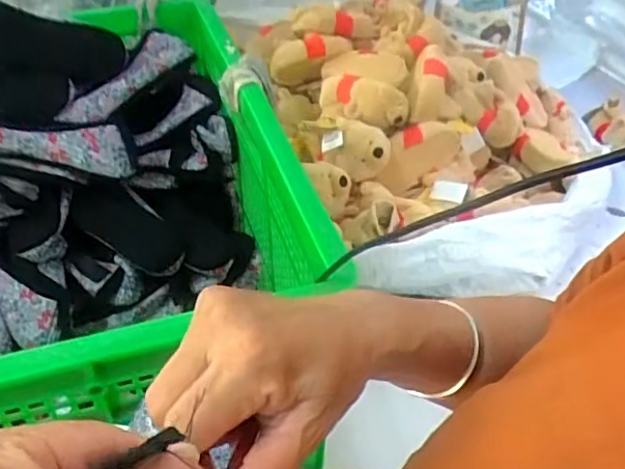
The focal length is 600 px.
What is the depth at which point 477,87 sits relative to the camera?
131.7 centimetres

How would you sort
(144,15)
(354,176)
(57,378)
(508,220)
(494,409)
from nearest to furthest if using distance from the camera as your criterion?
(494,409)
(57,378)
(144,15)
(508,220)
(354,176)

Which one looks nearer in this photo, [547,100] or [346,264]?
[346,264]

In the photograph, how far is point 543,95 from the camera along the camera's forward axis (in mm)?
1552

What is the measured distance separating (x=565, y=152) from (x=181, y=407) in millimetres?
1404

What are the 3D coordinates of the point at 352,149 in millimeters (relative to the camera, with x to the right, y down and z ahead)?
(83, -174, 1240)

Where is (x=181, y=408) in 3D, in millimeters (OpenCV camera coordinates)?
(-50, 66, 225)

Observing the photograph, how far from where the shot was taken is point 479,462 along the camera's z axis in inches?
8.38

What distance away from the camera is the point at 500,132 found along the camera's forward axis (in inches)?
53.82

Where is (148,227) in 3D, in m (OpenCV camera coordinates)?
(-0.227, -0.009, 0.817)

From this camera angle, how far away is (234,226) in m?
1.037

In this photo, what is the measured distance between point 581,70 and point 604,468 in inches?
76.87

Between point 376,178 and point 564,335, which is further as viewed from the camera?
point 376,178

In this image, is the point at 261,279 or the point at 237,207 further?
the point at 237,207

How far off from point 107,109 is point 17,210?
200 mm

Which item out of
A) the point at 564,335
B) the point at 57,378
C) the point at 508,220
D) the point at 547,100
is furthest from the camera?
the point at 547,100

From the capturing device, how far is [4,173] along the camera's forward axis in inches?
31.87

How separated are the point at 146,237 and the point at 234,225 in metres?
0.237

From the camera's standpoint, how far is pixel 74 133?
2.534 ft

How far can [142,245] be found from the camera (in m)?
0.819

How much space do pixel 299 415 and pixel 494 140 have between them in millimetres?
1233

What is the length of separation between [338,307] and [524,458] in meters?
0.103

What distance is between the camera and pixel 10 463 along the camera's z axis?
0.502 ft
